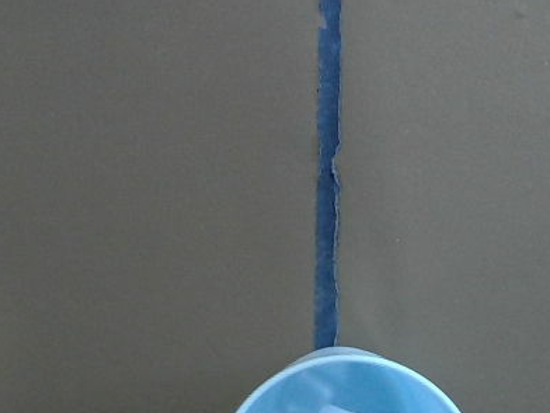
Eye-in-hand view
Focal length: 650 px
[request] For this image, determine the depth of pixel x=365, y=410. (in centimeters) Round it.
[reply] 25
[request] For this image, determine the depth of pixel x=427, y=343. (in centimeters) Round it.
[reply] 26
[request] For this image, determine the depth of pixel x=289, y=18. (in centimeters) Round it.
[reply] 27
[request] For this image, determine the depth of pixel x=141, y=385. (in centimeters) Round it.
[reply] 27
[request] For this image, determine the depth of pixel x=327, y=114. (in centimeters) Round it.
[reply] 27
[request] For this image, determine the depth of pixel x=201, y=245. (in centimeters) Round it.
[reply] 27
